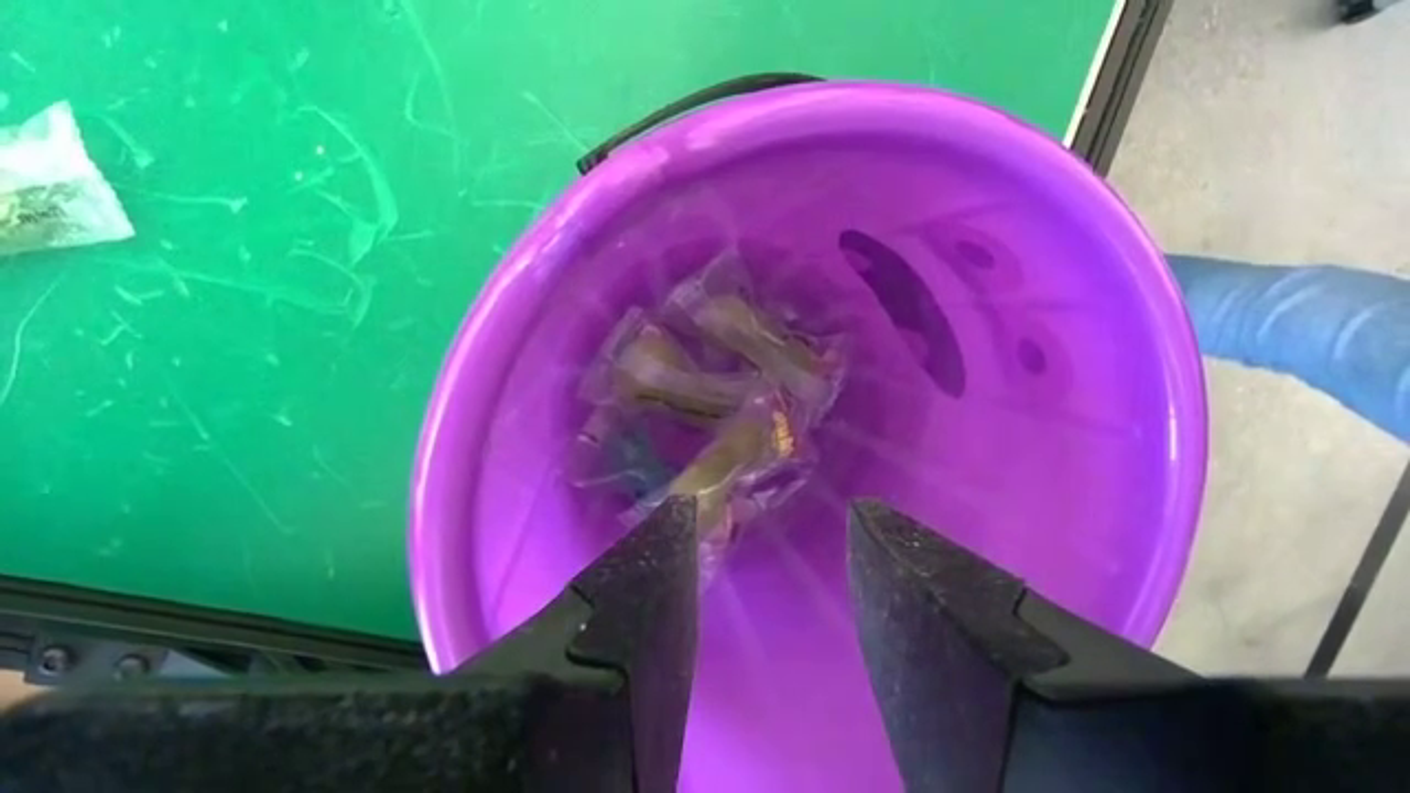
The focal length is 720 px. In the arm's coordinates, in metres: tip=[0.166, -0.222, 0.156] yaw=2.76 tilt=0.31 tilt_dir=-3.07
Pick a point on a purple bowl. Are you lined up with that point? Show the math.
Purple bowl: at (1036, 287)
Going straight down, the gripper lands at: (626, 374)
Error right in the image ≈ 0.082 m
Error up in the image ≈ 0.033 m
Image right, in the arm's axes = (cos(yaw), sin(yaw)) = (cos(2.76), sin(2.76)) = (-0.928, 0.372)
Image up, in the arm's axes = (-sin(yaw), cos(yaw)) = (-0.372, -0.928)
Move = error right × image right + error up × image up = 0.082 × (-0.928, 0.372) + 0.033 × (-0.372, -0.928) = (-0.088, 0.000) m
Goal = tip + move = (0.166, -0.222) + (-0.088, 0.000) = (0.078, -0.222) m
Distance to move = √((-0.088)² + 0.000²) = 0.088 m
Lined up (within 0.02 m)? 0.088 ≥ 0.02, so no
